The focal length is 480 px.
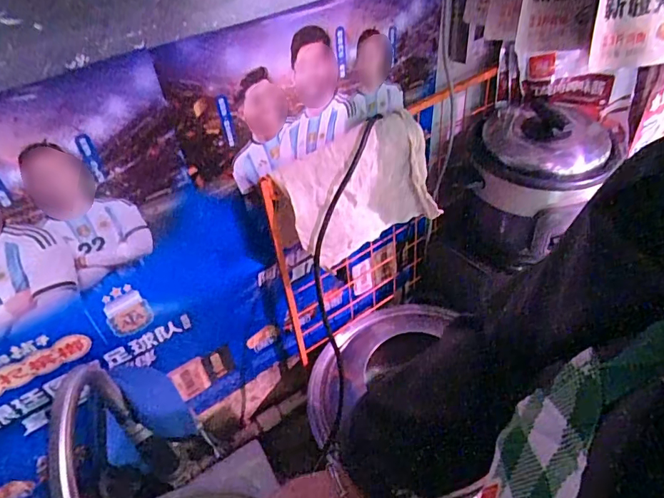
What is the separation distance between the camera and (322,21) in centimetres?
54.6

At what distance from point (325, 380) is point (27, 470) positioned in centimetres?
43.0

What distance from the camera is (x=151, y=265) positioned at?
0.59 metres

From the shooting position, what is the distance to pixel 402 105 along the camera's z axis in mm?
708

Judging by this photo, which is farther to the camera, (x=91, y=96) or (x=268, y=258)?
(x=268, y=258)

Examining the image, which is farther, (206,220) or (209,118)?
(206,220)

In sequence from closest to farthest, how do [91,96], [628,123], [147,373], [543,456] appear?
[543,456], [91,96], [147,373], [628,123]

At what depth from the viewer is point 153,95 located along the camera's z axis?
0.49m

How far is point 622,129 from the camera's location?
752 millimetres

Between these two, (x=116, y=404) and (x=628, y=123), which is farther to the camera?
(x=628, y=123)

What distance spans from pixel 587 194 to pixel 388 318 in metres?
0.38

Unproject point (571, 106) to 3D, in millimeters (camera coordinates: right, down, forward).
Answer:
(377, -224, 752)

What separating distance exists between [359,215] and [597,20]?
1.185 feet

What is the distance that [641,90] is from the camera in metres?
0.72

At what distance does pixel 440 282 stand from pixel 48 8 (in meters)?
0.68

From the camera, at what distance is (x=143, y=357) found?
65.6 centimetres

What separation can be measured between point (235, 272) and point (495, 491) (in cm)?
45.2

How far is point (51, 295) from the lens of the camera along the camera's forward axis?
529 millimetres

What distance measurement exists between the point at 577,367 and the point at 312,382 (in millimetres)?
593

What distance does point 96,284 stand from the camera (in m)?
0.56

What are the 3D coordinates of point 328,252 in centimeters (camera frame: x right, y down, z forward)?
(-0.4, 0.4, 65.8)

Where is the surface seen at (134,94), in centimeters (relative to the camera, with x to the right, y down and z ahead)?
(-19.7, -15.4, 47.6)

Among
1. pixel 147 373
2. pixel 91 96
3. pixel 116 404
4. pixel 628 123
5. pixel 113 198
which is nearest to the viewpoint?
pixel 91 96
